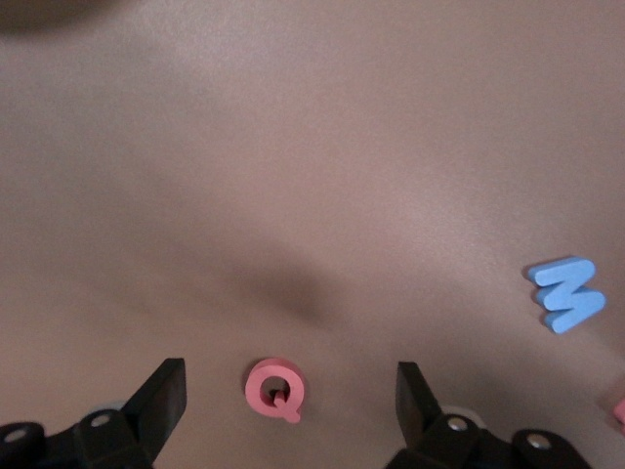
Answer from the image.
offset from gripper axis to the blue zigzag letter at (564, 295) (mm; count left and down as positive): [-144, -28]
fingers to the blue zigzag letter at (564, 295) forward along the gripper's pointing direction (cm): 4
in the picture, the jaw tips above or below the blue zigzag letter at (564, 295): below
